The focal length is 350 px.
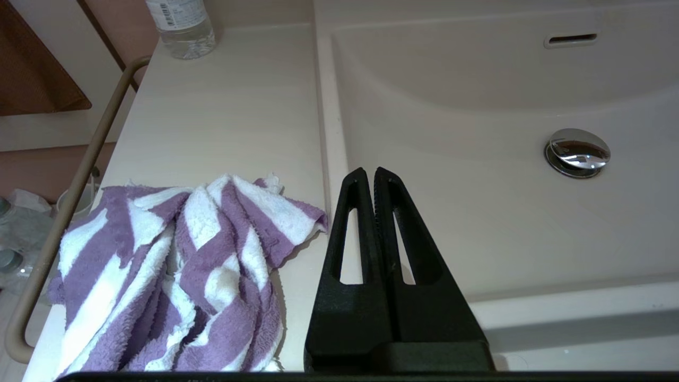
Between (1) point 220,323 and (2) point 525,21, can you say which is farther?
(2) point 525,21

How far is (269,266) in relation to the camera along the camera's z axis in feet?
0.891

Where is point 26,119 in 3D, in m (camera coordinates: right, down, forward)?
(-0.543, -0.131, 0.599)

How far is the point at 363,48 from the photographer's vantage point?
39.8 cm

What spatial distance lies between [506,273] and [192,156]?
1.069 feet

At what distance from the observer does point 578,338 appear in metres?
0.228

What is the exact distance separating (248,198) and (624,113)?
48.1 cm

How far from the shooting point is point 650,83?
44.0cm

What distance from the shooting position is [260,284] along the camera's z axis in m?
0.241

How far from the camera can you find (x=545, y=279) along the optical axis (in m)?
0.317

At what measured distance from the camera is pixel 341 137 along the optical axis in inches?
11.07

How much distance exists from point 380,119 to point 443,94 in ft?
0.322

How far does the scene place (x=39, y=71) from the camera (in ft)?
1.651

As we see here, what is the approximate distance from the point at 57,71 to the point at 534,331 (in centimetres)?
68.7

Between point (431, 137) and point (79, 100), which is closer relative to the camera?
point (431, 137)

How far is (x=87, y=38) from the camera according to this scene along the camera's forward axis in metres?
0.489

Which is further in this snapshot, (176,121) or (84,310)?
(176,121)

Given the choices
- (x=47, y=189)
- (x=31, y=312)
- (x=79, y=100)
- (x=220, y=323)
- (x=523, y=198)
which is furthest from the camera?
(x=47, y=189)

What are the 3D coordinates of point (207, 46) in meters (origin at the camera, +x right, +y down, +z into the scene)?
(-0.174, -0.196, 0.455)

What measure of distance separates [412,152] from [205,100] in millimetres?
251

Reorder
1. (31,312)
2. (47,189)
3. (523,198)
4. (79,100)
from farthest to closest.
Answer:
1. (47,189)
2. (79,100)
3. (523,198)
4. (31,312)

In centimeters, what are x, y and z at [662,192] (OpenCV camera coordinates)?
(35.3, -0.2, 37.3)

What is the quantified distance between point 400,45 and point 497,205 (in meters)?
0.211
